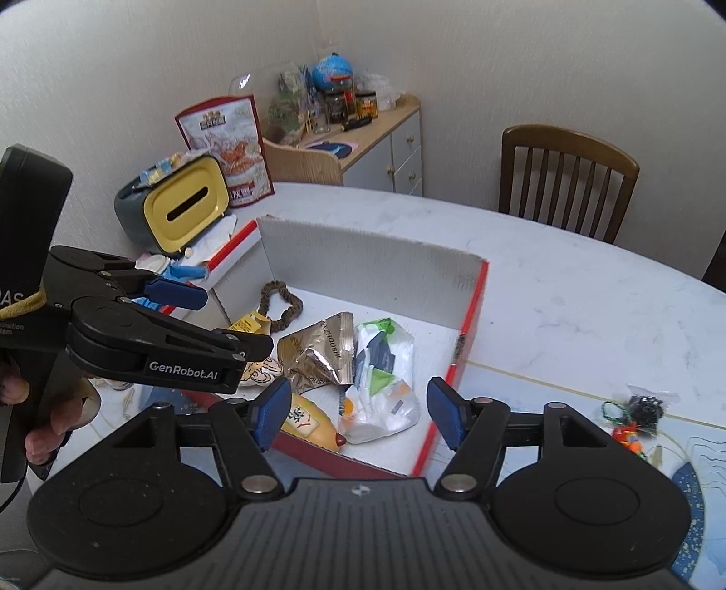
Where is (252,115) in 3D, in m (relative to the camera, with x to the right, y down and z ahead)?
(-0.195, -0.344, 0.534)

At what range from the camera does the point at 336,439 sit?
0.271 m

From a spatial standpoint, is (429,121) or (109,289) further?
(429,121)

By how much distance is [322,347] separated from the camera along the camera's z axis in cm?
32.4

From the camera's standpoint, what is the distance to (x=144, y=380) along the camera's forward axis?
11.8 centimetres

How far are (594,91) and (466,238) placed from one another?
2.654 ft

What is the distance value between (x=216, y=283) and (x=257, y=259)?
7.8cm

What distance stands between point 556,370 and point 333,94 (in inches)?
36.07

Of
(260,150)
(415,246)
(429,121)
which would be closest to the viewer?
(415,246)

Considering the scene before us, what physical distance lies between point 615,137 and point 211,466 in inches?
50.23

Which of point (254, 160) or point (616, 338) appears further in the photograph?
point (254, 160)

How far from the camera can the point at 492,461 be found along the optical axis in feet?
0.208

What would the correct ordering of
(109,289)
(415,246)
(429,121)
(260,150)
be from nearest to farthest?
1. (109,289)
2. (415,246)
3. (260,150)
4. (429,121)

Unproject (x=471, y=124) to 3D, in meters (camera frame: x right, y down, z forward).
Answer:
(0.377, -0.601, 0.990)

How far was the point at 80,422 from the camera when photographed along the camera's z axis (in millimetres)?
144

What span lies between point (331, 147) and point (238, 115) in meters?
0.268

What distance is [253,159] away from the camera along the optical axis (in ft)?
1.949

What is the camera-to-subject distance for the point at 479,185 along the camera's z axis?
1.138m

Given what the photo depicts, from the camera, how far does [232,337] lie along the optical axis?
181 mm

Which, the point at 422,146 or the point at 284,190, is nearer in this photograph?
the point at 284,190

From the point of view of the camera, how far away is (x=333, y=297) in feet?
1.418

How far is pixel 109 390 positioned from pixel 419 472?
16.49 inches

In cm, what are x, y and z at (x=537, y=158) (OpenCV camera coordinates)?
(55.6, -45.1, 88.8)
